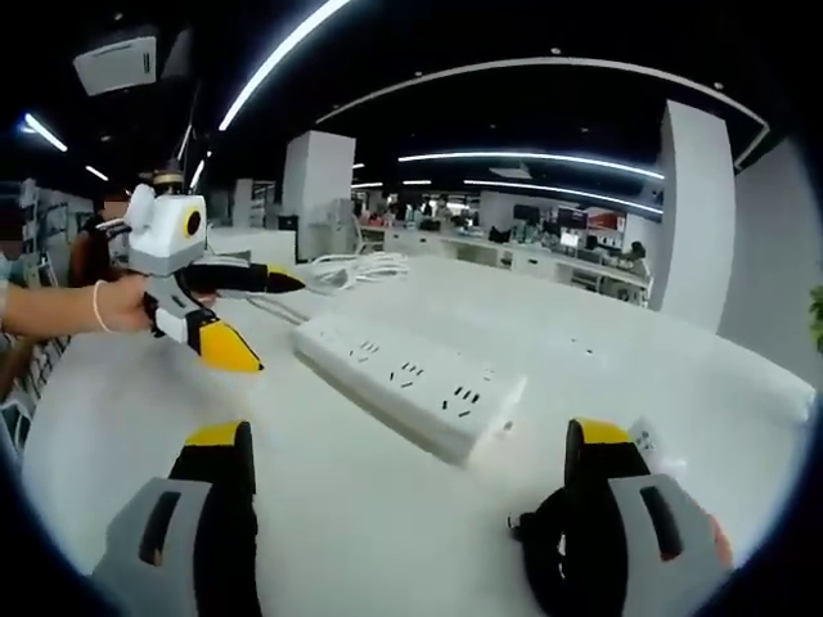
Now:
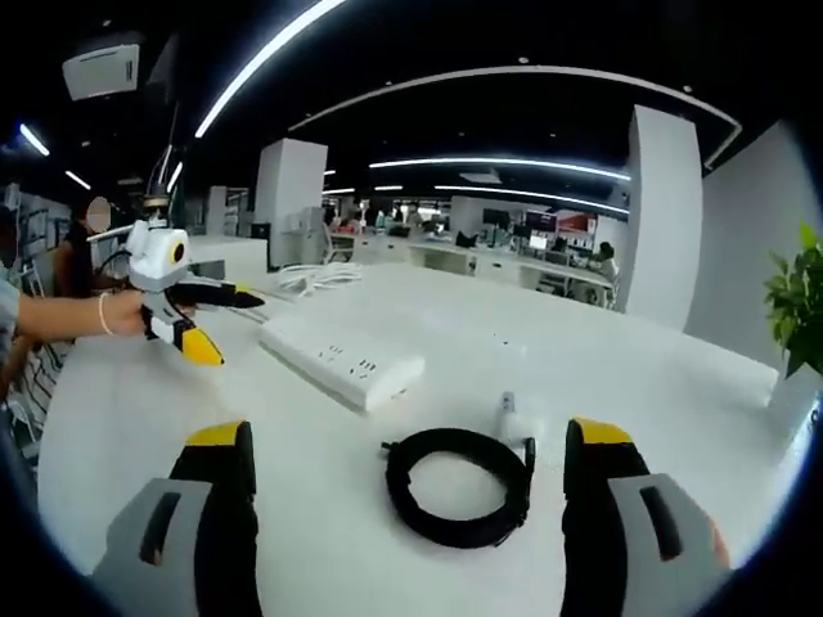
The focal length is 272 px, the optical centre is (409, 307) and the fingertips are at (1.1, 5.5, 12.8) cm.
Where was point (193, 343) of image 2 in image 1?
[216, 342]
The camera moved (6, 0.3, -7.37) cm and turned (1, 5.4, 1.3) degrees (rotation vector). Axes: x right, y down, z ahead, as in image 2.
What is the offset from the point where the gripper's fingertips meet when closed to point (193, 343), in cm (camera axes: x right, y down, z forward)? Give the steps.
In image 1: (216, 342)
Lens distortion: too large to triangulate
Depth ≈ 20.4 cm
Right of the camera ≈ -21.2 cm
Down from the camera ≈ 3.5 cm
Offset = (right, down, depth) - fingertips = (-21.2, 3.5, 20.4) - (1.1, 5.5, 12.8) = (-22.3, -2.0, 7.6) cm
Between the fingers? no
